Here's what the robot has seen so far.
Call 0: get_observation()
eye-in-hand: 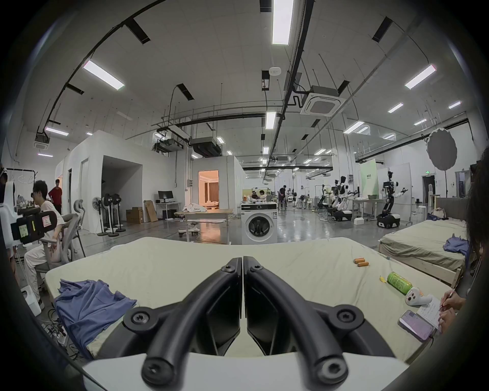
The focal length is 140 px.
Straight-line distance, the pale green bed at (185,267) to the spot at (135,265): 0.33 meters.
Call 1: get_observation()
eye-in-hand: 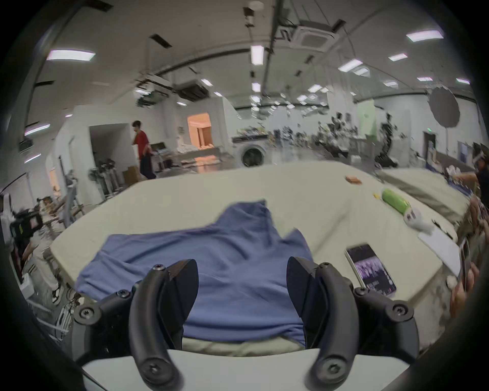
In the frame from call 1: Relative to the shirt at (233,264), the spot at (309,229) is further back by 0.09 meters.
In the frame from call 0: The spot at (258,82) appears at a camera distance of 4.57 meters.
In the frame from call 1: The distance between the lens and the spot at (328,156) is 4.66 meters.
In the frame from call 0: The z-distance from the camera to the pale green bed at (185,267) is 0.75 meters.
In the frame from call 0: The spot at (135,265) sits 0.65 meters from the camera.
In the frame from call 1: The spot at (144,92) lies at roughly 4.24 meters from the camera.
